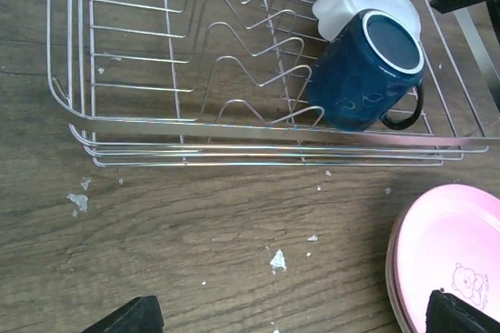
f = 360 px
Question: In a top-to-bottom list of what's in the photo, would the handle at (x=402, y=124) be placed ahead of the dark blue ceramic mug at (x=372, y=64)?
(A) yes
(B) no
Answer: B

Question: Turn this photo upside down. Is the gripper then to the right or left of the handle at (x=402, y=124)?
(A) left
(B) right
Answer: B

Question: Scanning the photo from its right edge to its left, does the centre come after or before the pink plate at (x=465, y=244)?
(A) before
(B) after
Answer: B

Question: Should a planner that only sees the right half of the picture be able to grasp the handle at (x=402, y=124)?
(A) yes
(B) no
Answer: A

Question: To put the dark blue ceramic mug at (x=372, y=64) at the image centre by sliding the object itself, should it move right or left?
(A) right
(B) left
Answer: B

